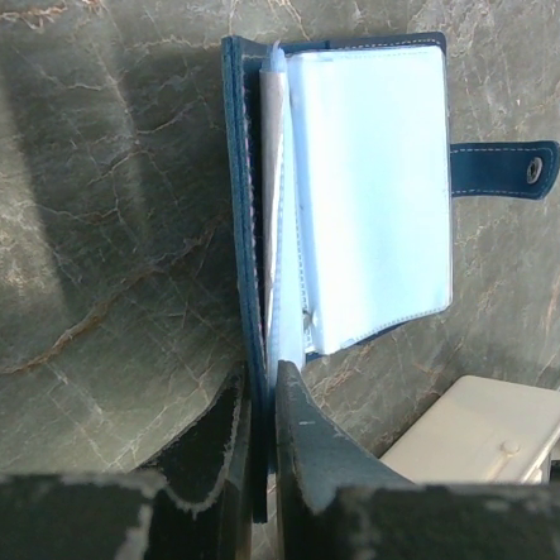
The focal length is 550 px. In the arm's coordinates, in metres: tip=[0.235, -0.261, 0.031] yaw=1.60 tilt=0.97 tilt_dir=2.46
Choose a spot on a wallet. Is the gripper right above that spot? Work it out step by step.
Wallet: at (350, 171)
Going straight down, the gripper lands at: (211, 355)
Offset right in the image ≈ 0.038 m
Offset up in the image ≈ 0.054 m
Image right, in the arm's axes = (cos(yaw), sin(yaw)) = (cos(1.60), sin(1.60)) = (-0.029, 1.000)
Image up, in the arm's axes = (-sin(yaw), cos(yaw)) = (-1.000, -0.029)
Move = offset right × image right + offset up × image up = 0.038 × (-0.029, 1.000) + 0.054 × (-1.000, -0.029) = (-0.055, 0.036) m
Goal = tip + move = (0.235, -0.261) + (-0.055, 0.036) = (0.180, -0.225) m
Distance to move = √((-0.055)² + 0.036²) = 0.066 m
Lined up (within 0.02 m)? 0.066 ≥ 0.02, so no
